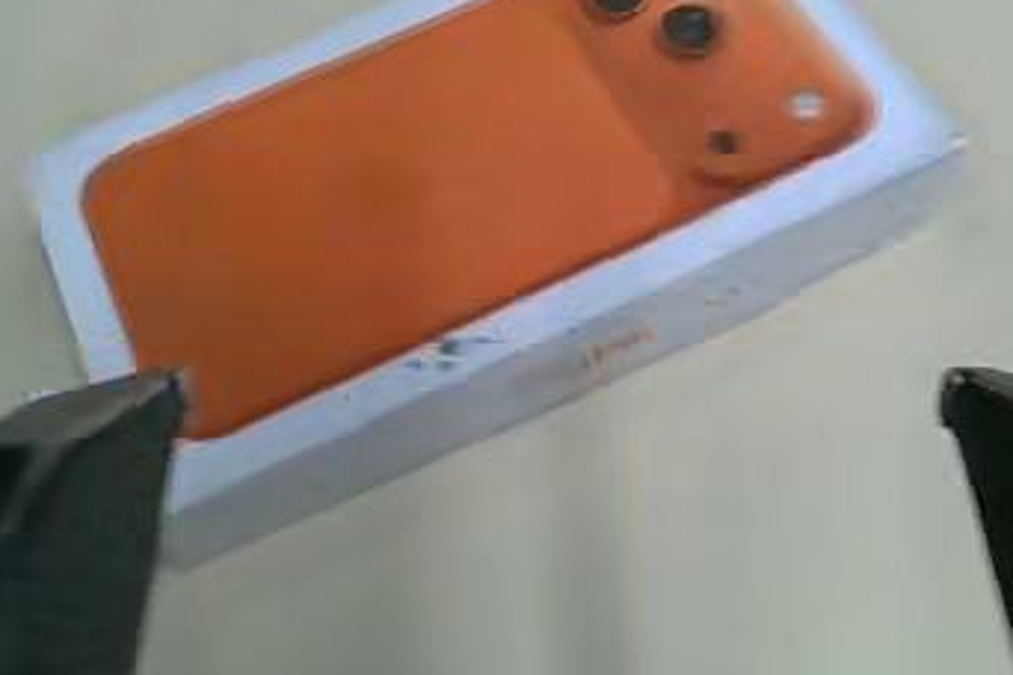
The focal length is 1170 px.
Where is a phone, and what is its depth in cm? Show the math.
Pixel: (676, 22)
Edge pixels: (120, 315), (807, 15)
Apparent span = sqrt((807 - 120)**2 + (315 - 15)**2) = 750 px
Actual span ~ 14.1 cm
Depth = focal length * actual span / apparent span = 1170 * 14.1 / 750 = 22.0 cm
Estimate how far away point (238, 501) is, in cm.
19.6
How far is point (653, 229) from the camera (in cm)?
20.6
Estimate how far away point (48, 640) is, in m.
0.070
